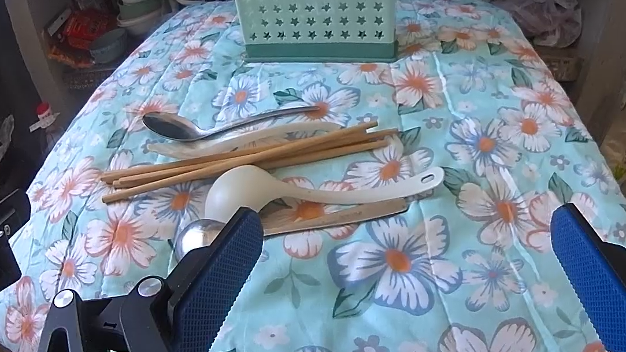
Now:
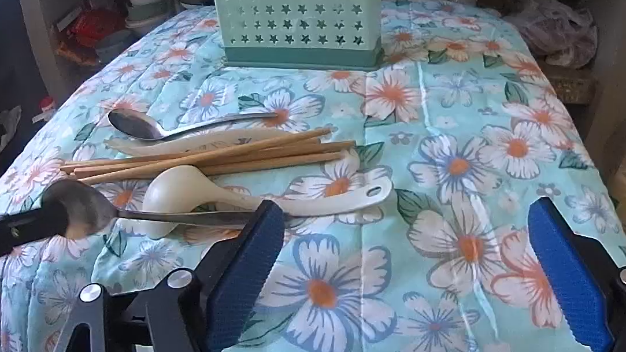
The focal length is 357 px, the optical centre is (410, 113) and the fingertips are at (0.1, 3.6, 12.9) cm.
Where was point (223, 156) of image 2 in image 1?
[280, 152]
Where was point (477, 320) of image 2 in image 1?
[522, 266]
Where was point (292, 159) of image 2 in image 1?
[343, 149]
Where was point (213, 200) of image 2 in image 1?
[281, 196]
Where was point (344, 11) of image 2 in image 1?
[366, 8]
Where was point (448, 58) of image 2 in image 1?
[459, 47]
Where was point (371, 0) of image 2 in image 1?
out of view
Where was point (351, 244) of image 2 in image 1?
[415, 216]
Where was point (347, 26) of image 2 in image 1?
[368, 22]
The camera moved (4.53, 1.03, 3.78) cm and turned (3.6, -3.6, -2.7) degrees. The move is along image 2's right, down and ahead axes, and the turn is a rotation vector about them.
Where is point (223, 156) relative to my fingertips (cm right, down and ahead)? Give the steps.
Match in image 1: (280, 152)
Lens distortion: too large to triangulate
Estimated depth ≈ 21.8 cm
Right of the camera ≈ -12.7 cm
Down from the camera ≈ 2.9 cm
Offset = (right, down, depth) − fingertips = (-12.7, 2.9, 21.8) − (0.1, 3.6, 12.9) = (-12.8, -0.7, 8.9) cm
Would the fingertips close on that exact spot? no
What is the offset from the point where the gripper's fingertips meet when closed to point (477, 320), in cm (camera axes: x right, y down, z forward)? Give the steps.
Match in image 1: (522, 266)
Lens distortion: too large to triangulate
Estimated depth ≈ 15.5 cm
Right of the camera ≈ 3.4 cm
Down from the camera ≈ 10.4 cm
Offset = (right, down, depth) − fingertips = (3.4, 10.4, 15.5) − (0.1, 3.6, 12.9) = (3.3, 6.8, 2.6) cm
Would the fingertips close on that exact spot? no
